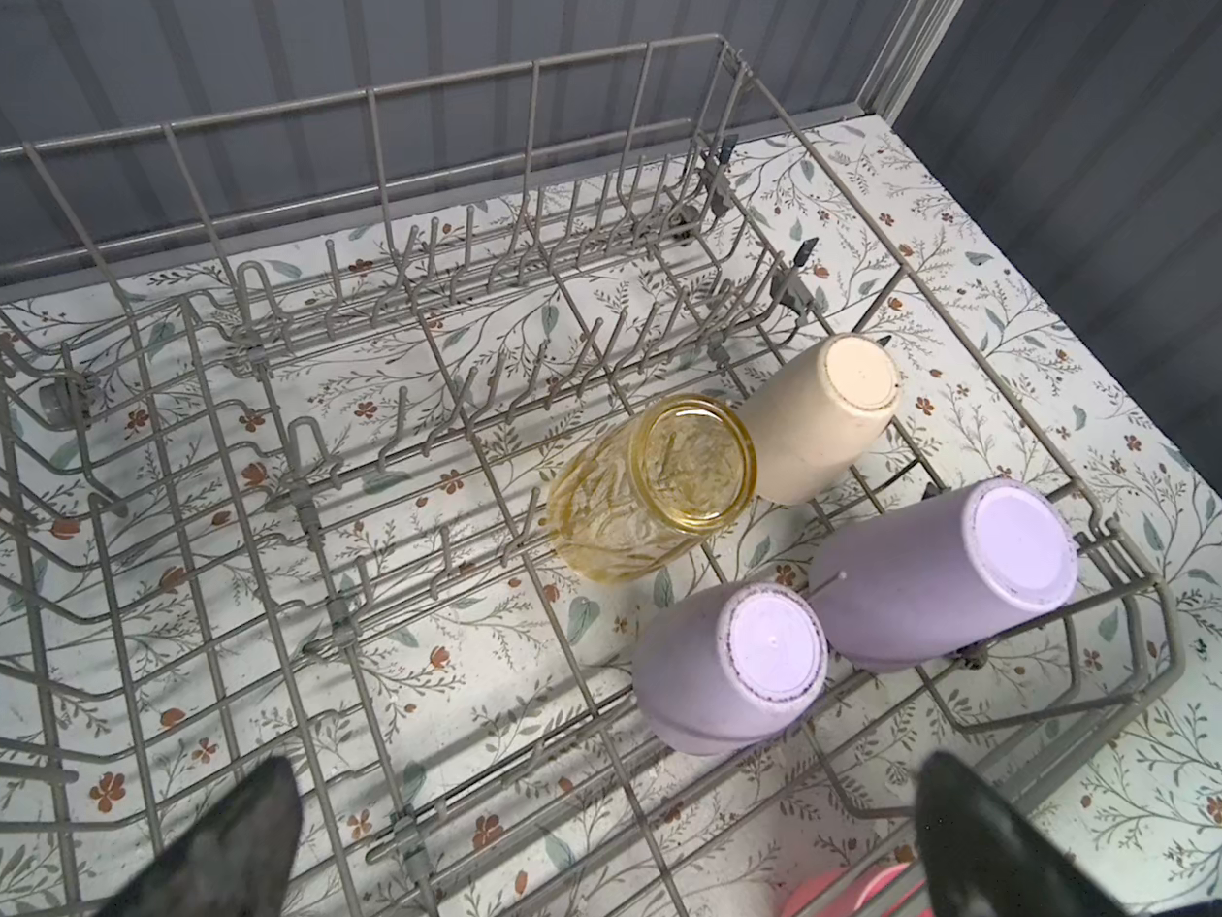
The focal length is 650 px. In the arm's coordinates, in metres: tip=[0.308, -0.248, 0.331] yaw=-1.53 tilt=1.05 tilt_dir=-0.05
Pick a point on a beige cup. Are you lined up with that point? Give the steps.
Beige cup: pixel (816, 415)
Going straight down, the gripper lands at: (512, 857)
Gap right in the picture ≈ 0.154 m
Gap up in the picture ≈ 0.195 m
Picture right, in the arm's axes = (cos(yaw), sin(yaw)) = (cos(-1.53), sin(-1.53)) = (0.041, -0.999)
Picture up, in the arm's axes = (-sin(yaw), cos(yaw)) = (0.999, 0.041)
Move = gap right · picture right + gap up · picture up = 0.154 · (0.041, -0.999) + 0.195 · (0.999, 0.041) = (0.201, -0.146) m
Goal = tip + move = (0.308, -0.248) + (0.201, -0.146) = (0.509, -0.394) m
Distance to move = √(0.201² + (-0.146)²) = 0.248 m
Lined up (within 0.02 m)? 0.248 ≥ 0.02, so no
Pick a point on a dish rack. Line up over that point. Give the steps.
Dish rack: pixel (209, 545)
Going straight down, the gripper lands at: (512, 857)
Gap right in the picture ≈ -0.199 m
Gap up in the picture ≈ 0.156 m
Picture right, in the arm's axes = (cos(yaw), sin(yaw)) = (cos(-1.53), sin(-1.53)) = (0.041, -0.999)
Picture up, in the arm's axes = (-sin(yaw), cos(yaw)) = (0.999, 0.041)
Move = gap right · picture right + gap up · picture up = -0.199 · (0.041, -0.999) + 0.156 · (0.999, 0.041) = (0.148, 0.205) m
Goal = tip + move = (0.308, -0.248) + (0.148, 0.205) = (0.456, -0.043) m
Distance to move = √(0.148² + 0.205²) = 0.253 m
Lined up already (within 0.02 m)? 0.253 ≥ 0.02, so no
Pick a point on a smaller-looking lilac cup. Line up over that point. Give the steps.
Smaller-looking lilac cup: pixel (732, 654)
Going straight down, the gripper lands at: (512, 857)
Gap right in the picture ≈ 0.084 m
Gap up in the picture ≈ 0.066 m
Picture right, in the arm's axes = (cos(yaw), sin(yaw)) = (cos(-1.53), sin(-1.53)) = (0.041, -0.999)
Picture up, in the arm's axes = (-sin(yaw), cos(yaw)) = (0.999, 0.041)
Move = gap right · picture right + gap up · picture up = 0.084 · (0.041, -0.999) + 0.066 · (0.999, 0.041) = (0.069, -0.081) m
Goal = tip + move = (0.308, -0.248) + (0.069, -0.081) = (0.377, -0.329) m
Distance to move = √(0.069² + (-0.081)²) = 0.106 m
Lined up already (within 0.02 m)? 0.106 ≥ 0.02, so no
